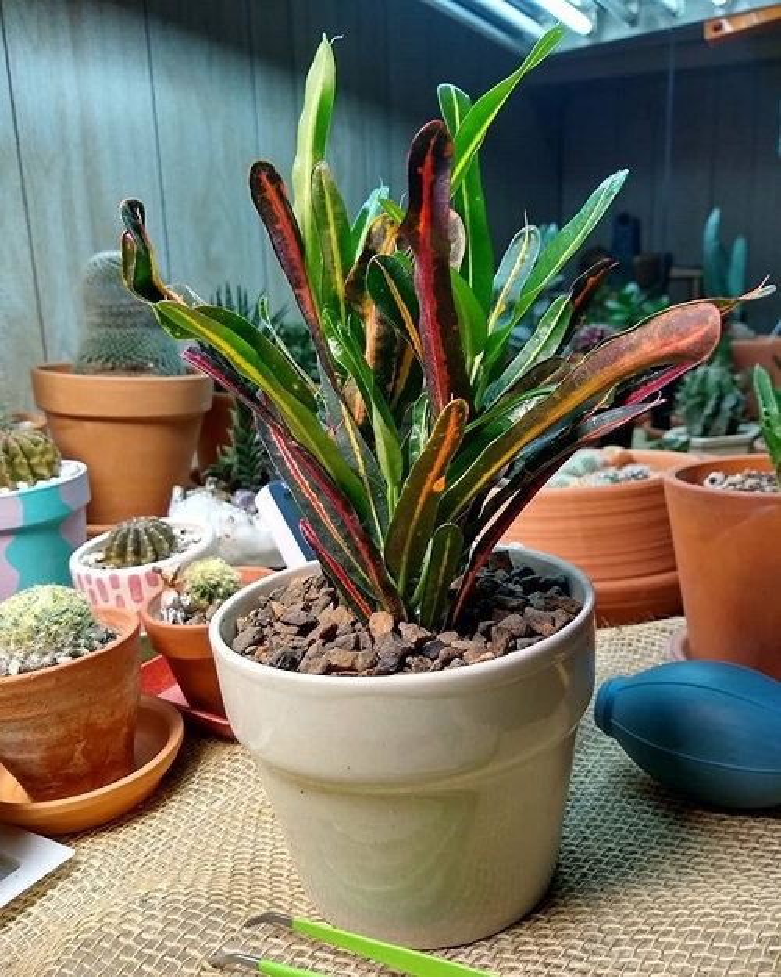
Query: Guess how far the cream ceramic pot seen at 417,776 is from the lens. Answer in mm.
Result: Maybe 449 mm.
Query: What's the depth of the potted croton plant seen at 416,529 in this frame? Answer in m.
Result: 0.465 m from the camera.
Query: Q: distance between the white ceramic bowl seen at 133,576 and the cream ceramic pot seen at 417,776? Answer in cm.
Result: Around 31.2 cm.
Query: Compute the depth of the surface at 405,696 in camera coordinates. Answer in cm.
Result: The camera is 44.4 cm from the surface at 405,696.
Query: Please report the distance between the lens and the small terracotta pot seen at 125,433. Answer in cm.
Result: 87.3 cm or so.
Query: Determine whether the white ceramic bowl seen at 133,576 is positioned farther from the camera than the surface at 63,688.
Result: Yes.
